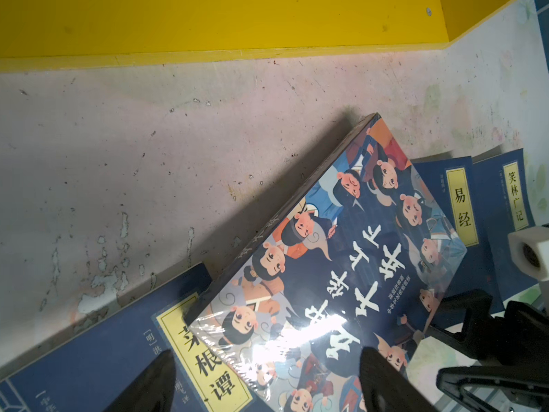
Between the point at column 531, row 203 and the cartoon-faced book at pixel column 331, row 267, the one that lies farther from the camera is the point at column 531, row 203.
In camera coordinates, the point at column 439, row 74 has a depth of 13 in.
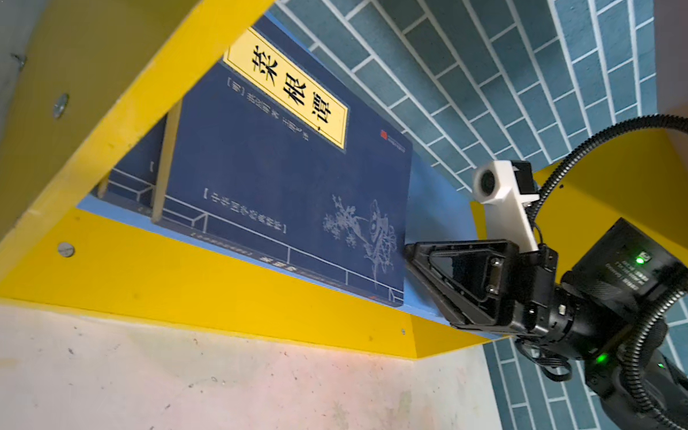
Between the point at column 601, row 305 and the point at column 346, row 247, the one that lies farther from the camera is the point at column 601, row 305.
In camera coordinates, the navy book at pixel column 287, row 179 has a depth of 9 in.
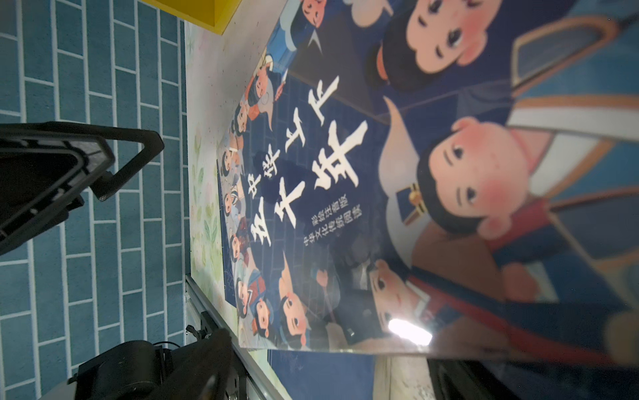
Between the point at column 107, row 234 and the cartoon-faced book at pixel column 345, row 173, the one that lies farther from the camera is the point at column 107, row 234.
In camera coordinates, the point at column 250, row 299 has a depth of 7 in.
